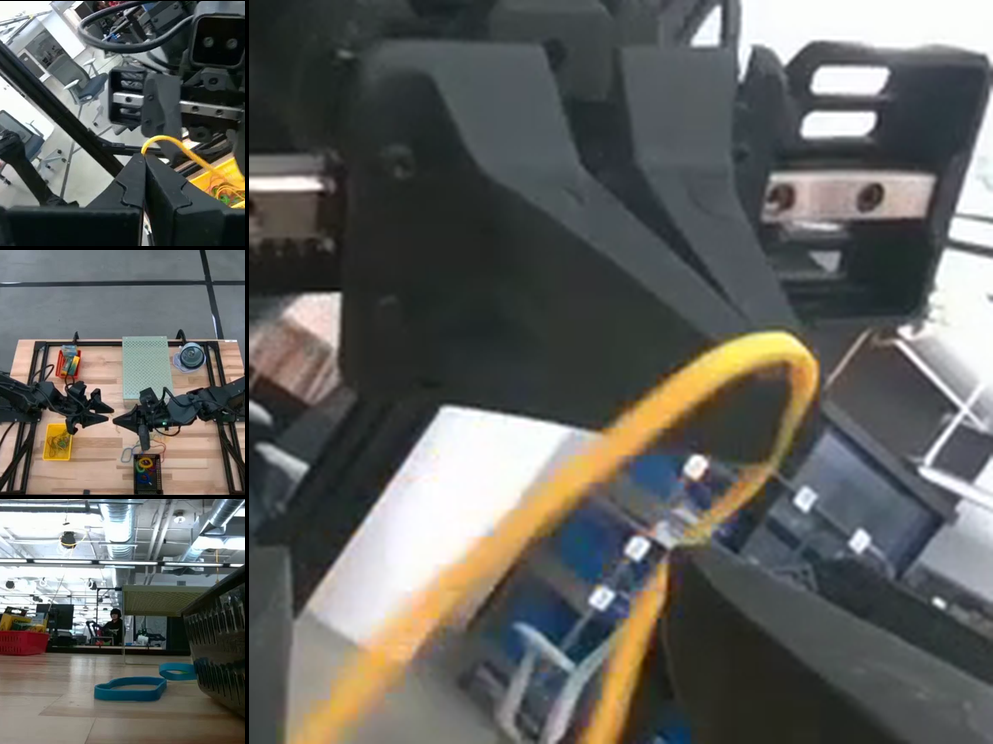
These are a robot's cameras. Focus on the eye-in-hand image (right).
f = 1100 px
### Depth of the spot at x=672, y=303 from the viewer?
0.15 m

### Distance of the spot at x=434, y=687 from the lens?
4.33 m

### Measure the spot at x=447, y=161 to the spot at x=940, y=15, straight line.
3.39 m

### Camera distance of the spot at x=940, y=15?
3.29 m

